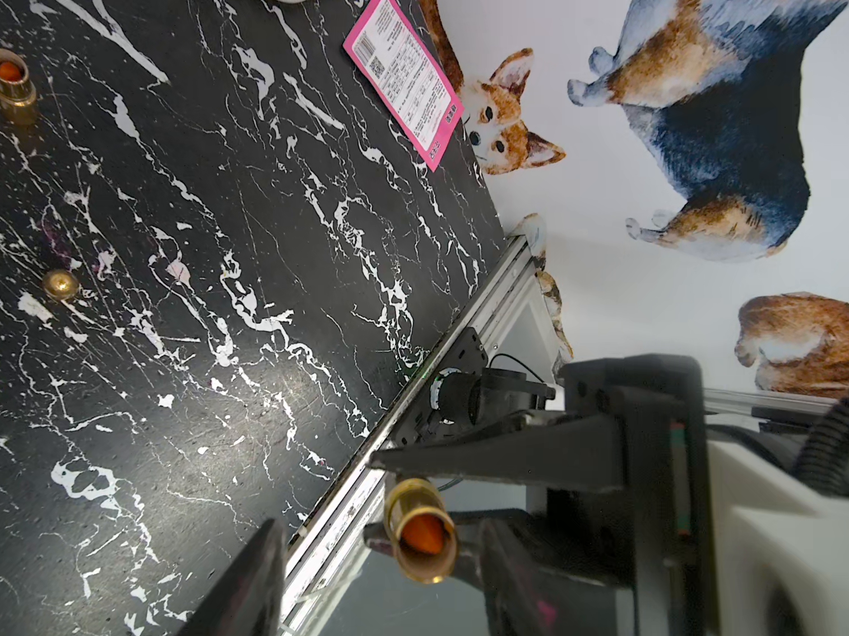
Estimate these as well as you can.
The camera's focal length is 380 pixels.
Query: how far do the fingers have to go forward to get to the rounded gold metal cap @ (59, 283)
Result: Approx. 6.2 inches.
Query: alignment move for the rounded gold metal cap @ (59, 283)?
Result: 8.0 inches to the left, 0.2 inches up.
